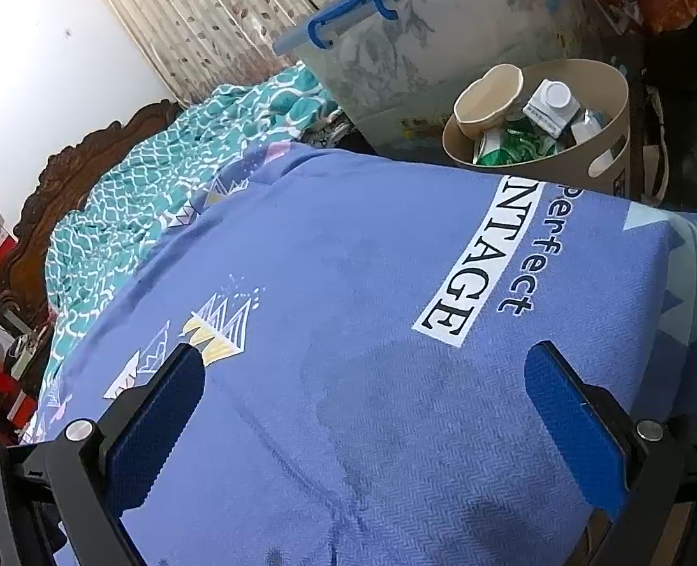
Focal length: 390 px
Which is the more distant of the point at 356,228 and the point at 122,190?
It would be the point at 122,190.

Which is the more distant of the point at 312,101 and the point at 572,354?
It would be the point at 312,101.

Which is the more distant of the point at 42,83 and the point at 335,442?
It would be the point at 42,83.

